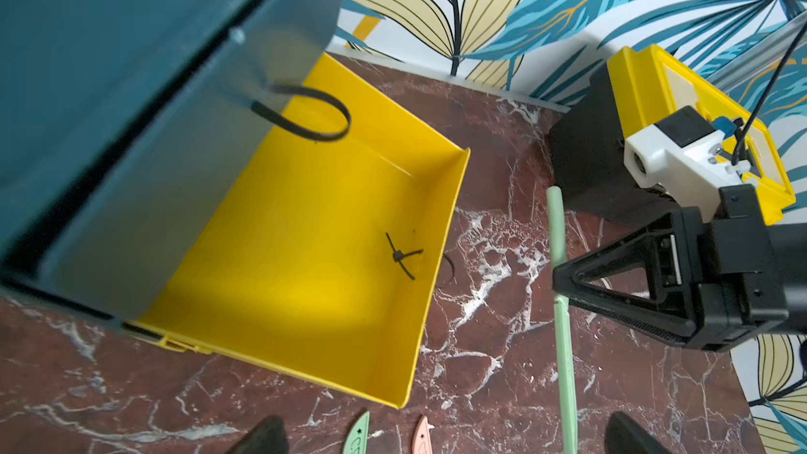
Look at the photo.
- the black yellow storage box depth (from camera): 0.242 meters.
